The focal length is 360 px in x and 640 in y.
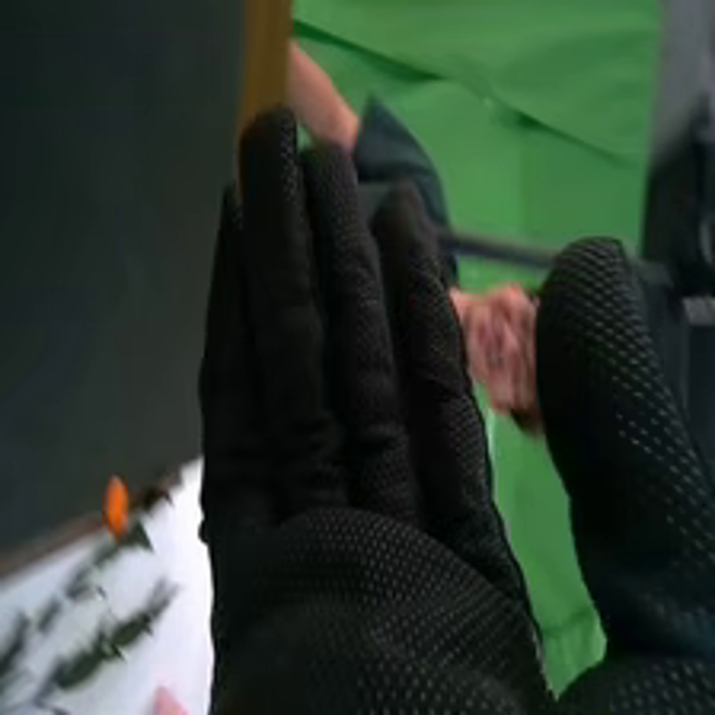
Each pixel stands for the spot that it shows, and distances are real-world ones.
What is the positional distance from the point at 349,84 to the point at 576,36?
1.048 metres

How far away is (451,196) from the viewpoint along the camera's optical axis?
1581 mm

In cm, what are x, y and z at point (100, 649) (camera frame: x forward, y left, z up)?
(22.1, 16.1, -10.3)

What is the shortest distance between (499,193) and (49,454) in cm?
159.8

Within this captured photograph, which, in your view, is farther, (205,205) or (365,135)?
(365,135)

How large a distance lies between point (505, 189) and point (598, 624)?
0.998m

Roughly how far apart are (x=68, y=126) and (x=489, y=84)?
1.722m

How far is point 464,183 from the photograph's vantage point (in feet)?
5.138

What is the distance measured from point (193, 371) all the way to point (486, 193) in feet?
4.814

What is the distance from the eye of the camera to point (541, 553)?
130.5 cm

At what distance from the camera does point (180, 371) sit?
0.292m

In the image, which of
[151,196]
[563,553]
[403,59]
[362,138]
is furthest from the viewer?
[403,59]

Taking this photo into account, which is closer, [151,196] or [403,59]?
[151,196]

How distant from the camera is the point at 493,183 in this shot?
154.4 cm

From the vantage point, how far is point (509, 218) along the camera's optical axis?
1.507 meters

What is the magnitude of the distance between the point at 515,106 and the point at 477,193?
0.302 meters

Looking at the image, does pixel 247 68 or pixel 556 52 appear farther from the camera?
pixel 556 52

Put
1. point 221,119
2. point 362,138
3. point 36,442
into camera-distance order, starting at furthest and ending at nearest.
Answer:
1. point 362,138
2. point 221,119
3. point 36,442

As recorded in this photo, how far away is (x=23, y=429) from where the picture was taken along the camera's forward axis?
17.8 cm

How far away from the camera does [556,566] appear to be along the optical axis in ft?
4.256

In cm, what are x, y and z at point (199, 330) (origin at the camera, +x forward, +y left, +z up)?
(31.6, 14.2, 1.2)

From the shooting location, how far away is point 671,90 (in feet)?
5.324

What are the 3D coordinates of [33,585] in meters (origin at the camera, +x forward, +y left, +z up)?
(0.184, 0.168, -0.067)
